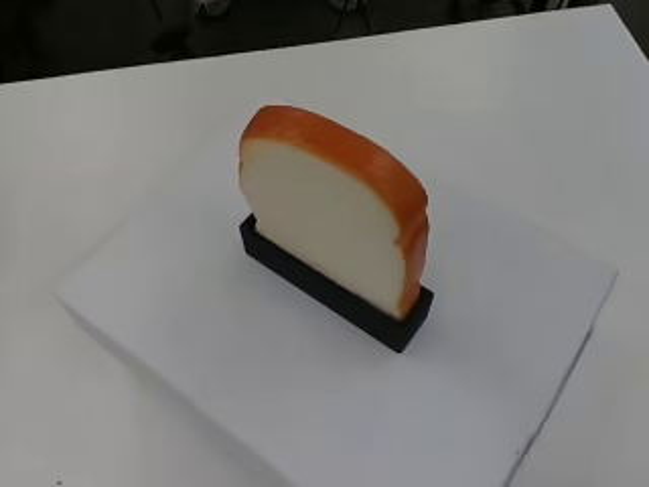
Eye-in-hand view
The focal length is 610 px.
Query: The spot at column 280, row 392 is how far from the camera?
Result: Roughly 34.0 cm.
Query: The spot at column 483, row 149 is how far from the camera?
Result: Roughly 56.9 cm.
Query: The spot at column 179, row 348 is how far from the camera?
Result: Roughly 35.7 cm.
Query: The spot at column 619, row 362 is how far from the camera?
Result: Roughly 46.6 cm.
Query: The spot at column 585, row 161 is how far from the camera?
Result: Roughly 56.1 cm.
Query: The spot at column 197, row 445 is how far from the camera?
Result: Roughly 43.8 cm.
